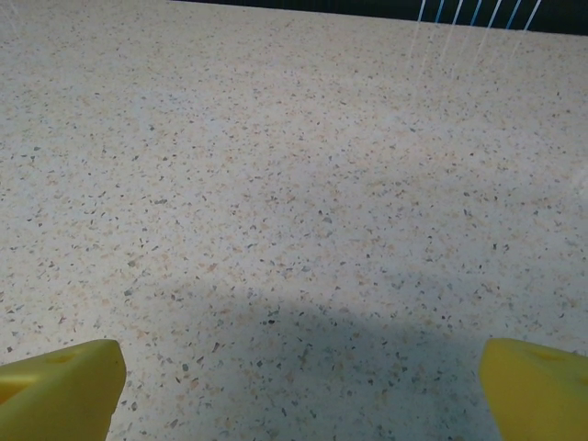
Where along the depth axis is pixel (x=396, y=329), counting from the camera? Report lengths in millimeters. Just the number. 170
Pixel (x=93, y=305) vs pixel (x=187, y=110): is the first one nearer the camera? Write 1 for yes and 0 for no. 1
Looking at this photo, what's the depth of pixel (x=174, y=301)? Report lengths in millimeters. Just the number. 178
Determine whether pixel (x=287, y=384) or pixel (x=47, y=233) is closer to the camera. pixel (x=287, y=384)
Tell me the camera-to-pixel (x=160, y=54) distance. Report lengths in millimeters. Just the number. 325
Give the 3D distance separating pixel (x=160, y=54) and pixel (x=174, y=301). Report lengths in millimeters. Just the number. 251
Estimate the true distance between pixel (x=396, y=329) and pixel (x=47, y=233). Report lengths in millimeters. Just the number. 197
